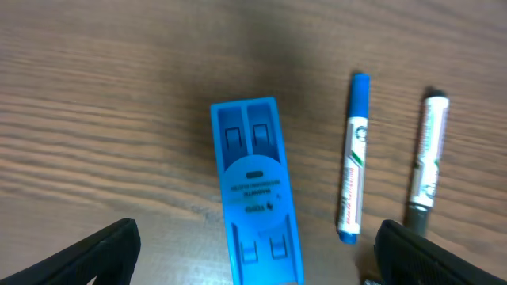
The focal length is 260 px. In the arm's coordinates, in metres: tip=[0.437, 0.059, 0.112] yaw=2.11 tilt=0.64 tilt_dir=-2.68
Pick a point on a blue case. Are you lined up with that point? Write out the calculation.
Blue case: at (259, 213)
Going straight down, the gripper lands at: (245, 213)
Error right in the image ≈ 0.009 m
Error up in the image ≈ 0.000 m
Image right, in the arm's axes = (cos(yaw), sin(yaw)) = (cos(2.11), sin(2.11)) = (-0.513, 0.858)
Image up, in the arm's axes = (-sin(yaw), cos(yaw)) = (-0.858, -0.513)
Move = error right * image right + error up * image up = 0.009 * (-0.513, 0.858) + 0.000 * (-0.858, -0.513) = (-0.005, 0.008) m
Goal = tip + move = (0.437, 0.059) + (-0.005, 0.008) = (0.432, 0.067) m
Length of the move = sqrt((-0.005)^2 + 0.008^2) = 0.009 m
Lined up (within 0.02 m)? 0.009 < 0.02, so yes
